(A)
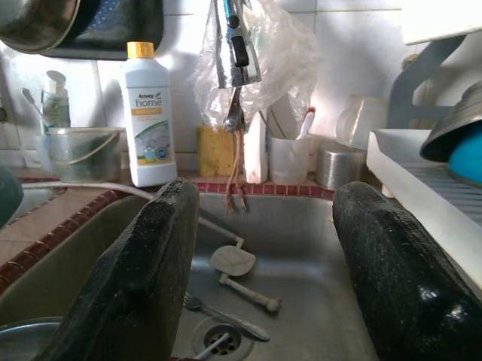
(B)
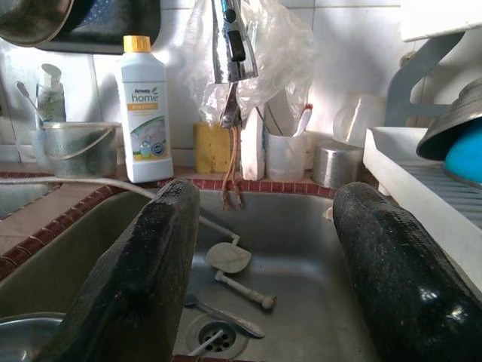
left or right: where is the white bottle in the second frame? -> Left.
